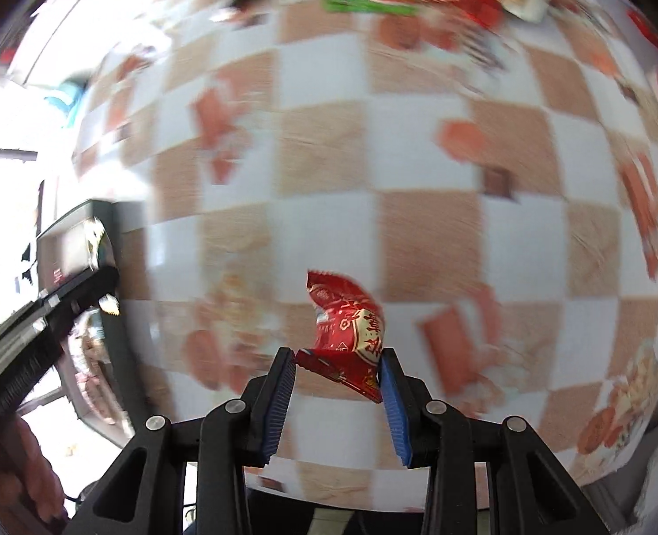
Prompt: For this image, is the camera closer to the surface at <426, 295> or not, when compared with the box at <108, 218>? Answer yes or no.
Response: Yes.

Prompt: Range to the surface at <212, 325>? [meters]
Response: 0.198

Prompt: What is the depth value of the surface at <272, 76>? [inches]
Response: 6.8

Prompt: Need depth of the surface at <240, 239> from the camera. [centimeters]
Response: 18.6

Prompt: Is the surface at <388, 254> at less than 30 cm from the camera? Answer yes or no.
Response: Yes.

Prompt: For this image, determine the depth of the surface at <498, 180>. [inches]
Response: 5.8

